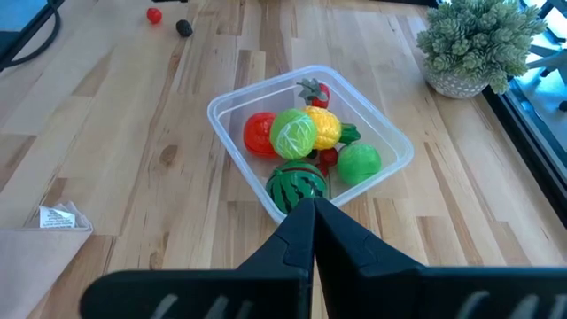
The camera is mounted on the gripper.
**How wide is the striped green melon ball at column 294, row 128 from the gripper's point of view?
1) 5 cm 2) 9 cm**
1

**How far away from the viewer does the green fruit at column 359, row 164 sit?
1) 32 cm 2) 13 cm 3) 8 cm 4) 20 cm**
1

